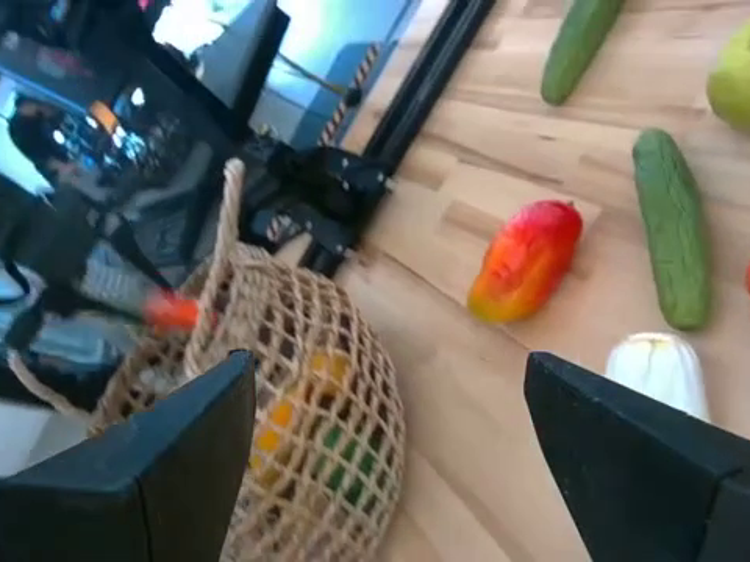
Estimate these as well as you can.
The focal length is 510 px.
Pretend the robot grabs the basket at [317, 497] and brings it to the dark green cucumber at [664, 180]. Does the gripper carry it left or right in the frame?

right

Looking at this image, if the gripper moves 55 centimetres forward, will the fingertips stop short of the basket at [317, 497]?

no

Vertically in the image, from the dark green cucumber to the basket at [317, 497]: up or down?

down

